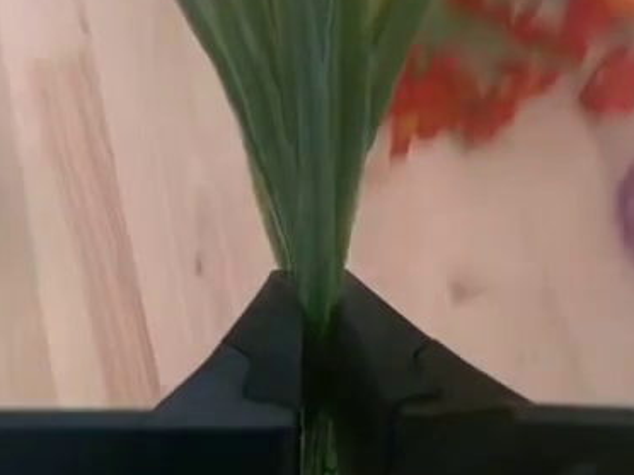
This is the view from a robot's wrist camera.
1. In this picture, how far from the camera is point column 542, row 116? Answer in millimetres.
About 299 mm.
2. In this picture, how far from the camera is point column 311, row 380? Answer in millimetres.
About 84 mm.
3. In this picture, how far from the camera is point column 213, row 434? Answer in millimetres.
About 34 mm.
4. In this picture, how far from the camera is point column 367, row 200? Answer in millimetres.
About 277 mm.
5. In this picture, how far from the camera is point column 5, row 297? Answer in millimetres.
About 242 mm.
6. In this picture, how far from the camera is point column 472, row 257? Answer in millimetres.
About 278 mm.
